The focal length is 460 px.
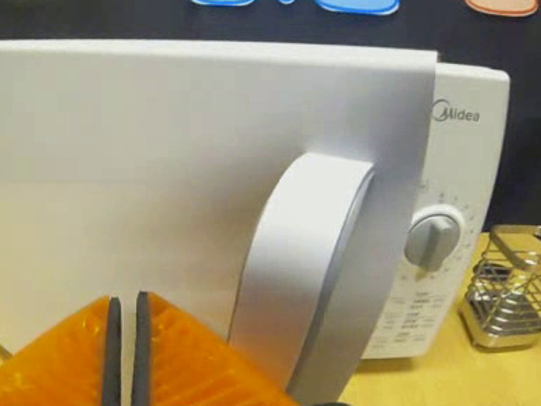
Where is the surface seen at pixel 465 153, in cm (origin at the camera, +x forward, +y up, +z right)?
(25.0, 2.7, 11.6)

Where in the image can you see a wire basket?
(512,285)

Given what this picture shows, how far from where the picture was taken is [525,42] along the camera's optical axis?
64.4cm

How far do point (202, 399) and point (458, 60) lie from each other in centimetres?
70.2

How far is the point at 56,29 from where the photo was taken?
61.1cm

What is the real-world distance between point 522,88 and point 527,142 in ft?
0.328

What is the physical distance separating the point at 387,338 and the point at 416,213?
0.107 meters

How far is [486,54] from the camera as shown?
0.649 metres

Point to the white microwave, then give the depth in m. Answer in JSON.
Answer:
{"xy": [465, 157], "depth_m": 0.251}

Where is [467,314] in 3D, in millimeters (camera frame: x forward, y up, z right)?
(376, -121, 183)

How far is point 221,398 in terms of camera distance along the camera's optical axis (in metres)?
0.096

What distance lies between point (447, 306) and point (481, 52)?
540mm

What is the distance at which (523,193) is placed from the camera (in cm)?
70.3

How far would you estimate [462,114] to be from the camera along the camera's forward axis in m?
0.243

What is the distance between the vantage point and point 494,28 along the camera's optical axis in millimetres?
639

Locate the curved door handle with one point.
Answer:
(305, 269)

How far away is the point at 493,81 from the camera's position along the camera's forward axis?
237 millimetres
